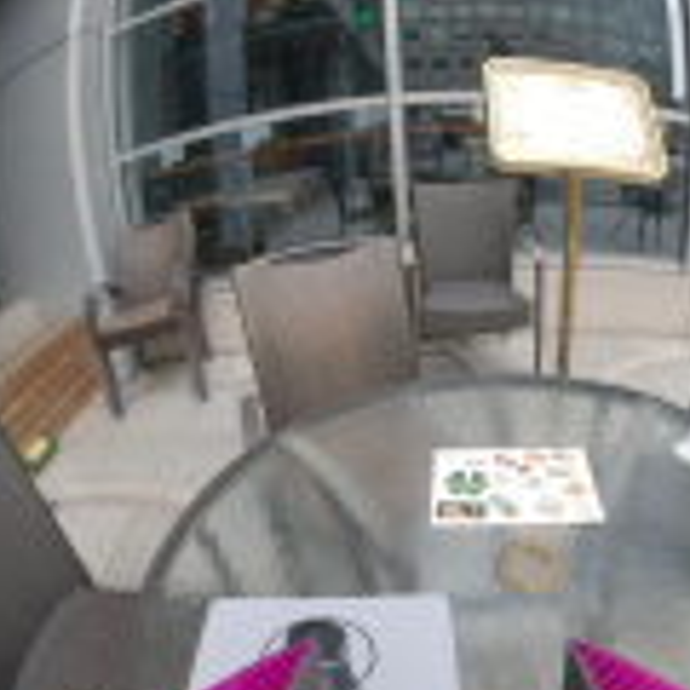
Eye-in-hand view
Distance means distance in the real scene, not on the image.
distance the point at 503,278 and the point at 106,347 Just about 220 centimeters.
distance the point at 123,175 and the point at 175,405 Just about 166 centimeters.
distance the point at 520,347 and the point at 158,462 Just about 207 centimeters.
